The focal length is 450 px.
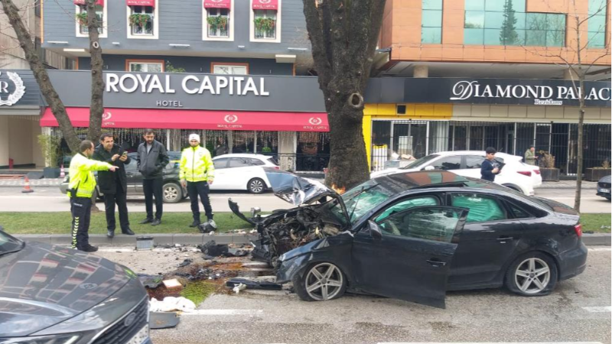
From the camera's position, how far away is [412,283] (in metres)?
4.63

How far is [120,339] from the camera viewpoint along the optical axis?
2.62 metres

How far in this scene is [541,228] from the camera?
5074mm

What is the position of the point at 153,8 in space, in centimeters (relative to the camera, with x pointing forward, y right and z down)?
(2234, -761, -818)

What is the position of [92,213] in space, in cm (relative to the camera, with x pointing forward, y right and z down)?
(1028, -490, 96)

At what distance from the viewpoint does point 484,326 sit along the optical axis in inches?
174

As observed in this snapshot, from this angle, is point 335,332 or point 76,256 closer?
point 76,256

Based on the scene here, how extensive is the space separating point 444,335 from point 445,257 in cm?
74

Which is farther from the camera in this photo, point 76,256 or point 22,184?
point 22,184

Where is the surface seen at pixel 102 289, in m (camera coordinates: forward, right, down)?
(2.86, -1.30, 0.75)

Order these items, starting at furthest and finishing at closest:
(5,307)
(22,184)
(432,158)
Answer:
1. (22,184)
2. (432,158)
3. (5,307)

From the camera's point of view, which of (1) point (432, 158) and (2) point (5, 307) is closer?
(2) point (5, 307)

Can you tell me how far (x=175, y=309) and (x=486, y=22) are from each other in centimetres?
2100

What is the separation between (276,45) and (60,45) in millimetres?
10665

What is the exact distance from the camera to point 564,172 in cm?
2198

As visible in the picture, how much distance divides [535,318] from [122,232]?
6776 millimetres

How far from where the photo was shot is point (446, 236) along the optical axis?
451cm

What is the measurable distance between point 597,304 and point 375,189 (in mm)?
2769

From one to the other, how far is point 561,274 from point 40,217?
9.86 meters

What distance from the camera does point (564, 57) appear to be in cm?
2078

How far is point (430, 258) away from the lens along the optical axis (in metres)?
4.52

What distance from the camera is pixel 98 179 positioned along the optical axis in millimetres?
7941

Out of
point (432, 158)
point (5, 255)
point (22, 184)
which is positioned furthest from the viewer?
point (22, 184)
